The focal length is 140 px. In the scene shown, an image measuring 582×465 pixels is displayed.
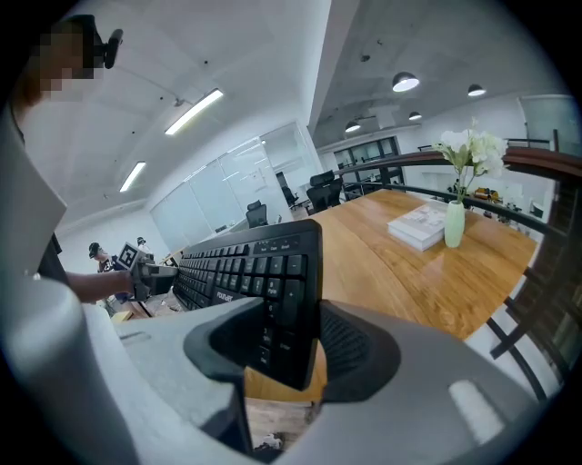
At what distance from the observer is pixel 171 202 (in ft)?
11.028

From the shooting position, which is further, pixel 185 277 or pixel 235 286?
pixel 185 277

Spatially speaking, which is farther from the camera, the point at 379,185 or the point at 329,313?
the point at 379,185

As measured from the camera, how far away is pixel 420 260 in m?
0.291

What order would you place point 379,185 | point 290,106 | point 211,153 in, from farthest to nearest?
point 211,153 → point 290,106 → point 379,185

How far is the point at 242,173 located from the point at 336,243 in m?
3.272

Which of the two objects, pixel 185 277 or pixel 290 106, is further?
pixel 290 106

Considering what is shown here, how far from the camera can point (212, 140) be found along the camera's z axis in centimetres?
276.3

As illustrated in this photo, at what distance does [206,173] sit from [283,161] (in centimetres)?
254.8

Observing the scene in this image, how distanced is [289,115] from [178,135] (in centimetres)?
293.4

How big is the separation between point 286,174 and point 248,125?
2612mm

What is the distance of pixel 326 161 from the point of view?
18.368 feet

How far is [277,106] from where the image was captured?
248.9cm

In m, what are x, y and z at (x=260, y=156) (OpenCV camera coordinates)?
(-0.770, -1.799, 2.974)

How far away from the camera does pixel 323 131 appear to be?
487.3 centimetres

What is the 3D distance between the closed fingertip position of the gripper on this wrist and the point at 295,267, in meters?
0.026

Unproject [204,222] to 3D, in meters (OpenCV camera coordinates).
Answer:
(-2.534, -0.274, 3.528)

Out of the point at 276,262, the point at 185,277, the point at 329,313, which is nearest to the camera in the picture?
the point at 329,313

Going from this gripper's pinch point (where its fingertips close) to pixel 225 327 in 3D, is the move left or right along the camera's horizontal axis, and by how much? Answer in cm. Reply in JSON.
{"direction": "left", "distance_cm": 3.2}

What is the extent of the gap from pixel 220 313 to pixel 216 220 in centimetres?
400.3

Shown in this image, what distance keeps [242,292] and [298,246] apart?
7.1cm

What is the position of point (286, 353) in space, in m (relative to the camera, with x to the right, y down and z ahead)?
(-0.005, 0.097, 0.089)

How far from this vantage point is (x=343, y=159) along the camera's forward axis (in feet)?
18.944

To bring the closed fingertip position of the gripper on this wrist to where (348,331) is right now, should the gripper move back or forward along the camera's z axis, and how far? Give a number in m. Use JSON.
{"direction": "back", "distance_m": 0.038}

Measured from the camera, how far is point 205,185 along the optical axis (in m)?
3.201

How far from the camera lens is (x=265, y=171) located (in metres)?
3.077

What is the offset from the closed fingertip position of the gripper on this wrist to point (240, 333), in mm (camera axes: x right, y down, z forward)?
(-29, 16, -28)
